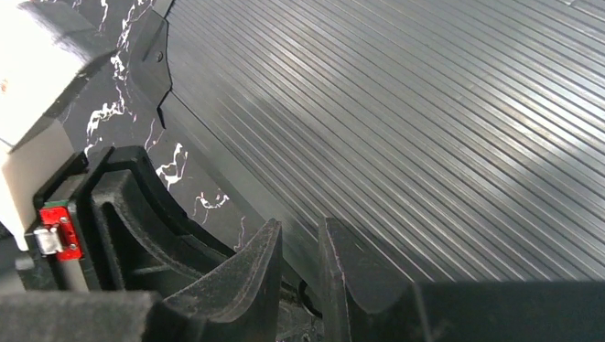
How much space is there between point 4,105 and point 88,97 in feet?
1.111

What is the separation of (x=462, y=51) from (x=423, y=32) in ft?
0.052

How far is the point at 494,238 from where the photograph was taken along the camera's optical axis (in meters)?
0.124

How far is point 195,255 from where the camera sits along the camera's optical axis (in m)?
0.170

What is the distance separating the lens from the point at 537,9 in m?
0.122

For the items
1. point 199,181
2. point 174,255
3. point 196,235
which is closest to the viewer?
point 174,255

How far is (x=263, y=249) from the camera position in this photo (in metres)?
0.110

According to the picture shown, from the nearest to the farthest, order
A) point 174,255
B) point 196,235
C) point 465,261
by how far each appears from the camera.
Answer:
point 465,261 < point 174,255 < point 196,235

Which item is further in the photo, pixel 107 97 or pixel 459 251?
pixel 107 97

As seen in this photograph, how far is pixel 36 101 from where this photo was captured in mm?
116

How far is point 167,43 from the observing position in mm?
205

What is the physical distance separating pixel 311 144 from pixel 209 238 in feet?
0.234

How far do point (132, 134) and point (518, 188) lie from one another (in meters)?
0.344

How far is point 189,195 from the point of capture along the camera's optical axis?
0.334 metres

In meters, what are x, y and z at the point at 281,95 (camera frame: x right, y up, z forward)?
(-0.009, 0.032, 0.169)

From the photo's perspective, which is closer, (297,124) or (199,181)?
(297,124)

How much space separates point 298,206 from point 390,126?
48 mm

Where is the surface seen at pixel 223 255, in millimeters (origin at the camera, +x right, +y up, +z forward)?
(-37, -40, 186)

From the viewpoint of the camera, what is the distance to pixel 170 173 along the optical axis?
347 mm

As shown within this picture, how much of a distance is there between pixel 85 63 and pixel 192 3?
96mm

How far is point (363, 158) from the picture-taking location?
0.148 meters

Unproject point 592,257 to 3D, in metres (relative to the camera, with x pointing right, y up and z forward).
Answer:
(0.083, -0.025, 0.111)

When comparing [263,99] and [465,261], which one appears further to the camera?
[263,99]
